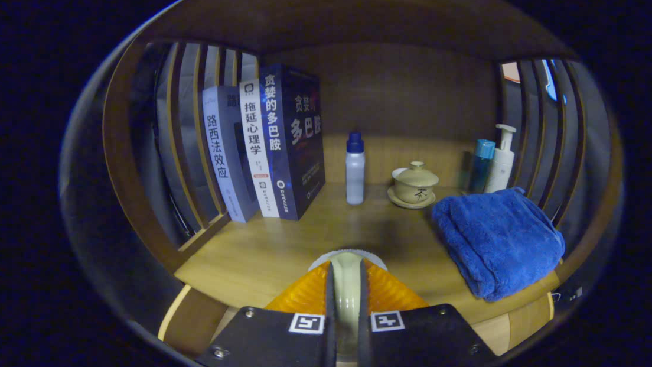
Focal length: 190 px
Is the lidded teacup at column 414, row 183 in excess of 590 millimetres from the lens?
no

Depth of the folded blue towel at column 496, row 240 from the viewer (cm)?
Roughly 13.1 centimetres from the viewpoint.

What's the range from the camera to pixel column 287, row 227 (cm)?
29.0 centimetres, roughly.

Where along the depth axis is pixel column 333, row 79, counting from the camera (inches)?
13.6 inches, roughly.

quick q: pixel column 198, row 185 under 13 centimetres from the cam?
no

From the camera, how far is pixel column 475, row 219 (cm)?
Somewhere near 17.1 centimetres.

